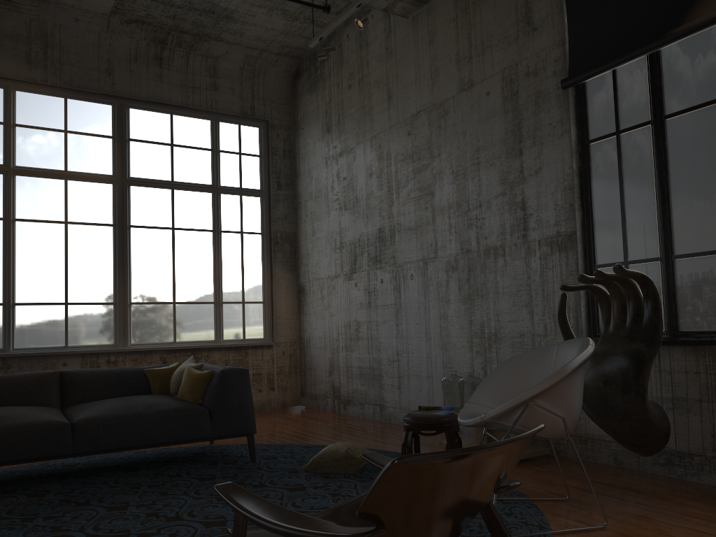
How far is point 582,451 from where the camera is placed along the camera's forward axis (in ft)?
16.6

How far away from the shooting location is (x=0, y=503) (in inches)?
170

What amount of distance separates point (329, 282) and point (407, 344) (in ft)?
6.48

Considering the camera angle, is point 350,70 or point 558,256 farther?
point 350,70

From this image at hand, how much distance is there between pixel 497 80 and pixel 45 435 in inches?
194

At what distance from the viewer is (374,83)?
770 centimetres

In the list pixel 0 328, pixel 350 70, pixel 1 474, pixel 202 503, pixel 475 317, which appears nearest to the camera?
pixel 202 503

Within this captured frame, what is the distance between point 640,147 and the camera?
474 cm

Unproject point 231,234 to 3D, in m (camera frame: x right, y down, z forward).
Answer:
(-1.86, -0.79, 9.07)

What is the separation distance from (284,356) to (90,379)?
156 inches

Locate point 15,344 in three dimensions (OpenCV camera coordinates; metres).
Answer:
(-4.16, 0.68, 7.51)

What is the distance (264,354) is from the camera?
913 cm

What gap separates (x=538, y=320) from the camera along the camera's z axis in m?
5.46

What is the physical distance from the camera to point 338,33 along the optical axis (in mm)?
8462

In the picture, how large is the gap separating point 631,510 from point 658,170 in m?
2.45

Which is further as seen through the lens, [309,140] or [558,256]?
[309,140]

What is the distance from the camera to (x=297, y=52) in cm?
924

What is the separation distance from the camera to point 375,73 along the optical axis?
7690mm

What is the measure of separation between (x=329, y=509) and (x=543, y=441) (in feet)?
10.8

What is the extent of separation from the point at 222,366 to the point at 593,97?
12.8 feet

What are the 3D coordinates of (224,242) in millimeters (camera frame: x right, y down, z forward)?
(-1935, -671, 9004)

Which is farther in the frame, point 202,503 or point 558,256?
point 558,256

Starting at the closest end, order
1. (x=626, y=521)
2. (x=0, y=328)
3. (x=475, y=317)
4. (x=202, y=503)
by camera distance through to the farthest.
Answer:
(x=626, y=521) < (x=202, y=503) < (x=475, y=317) < (x=0, y=328)
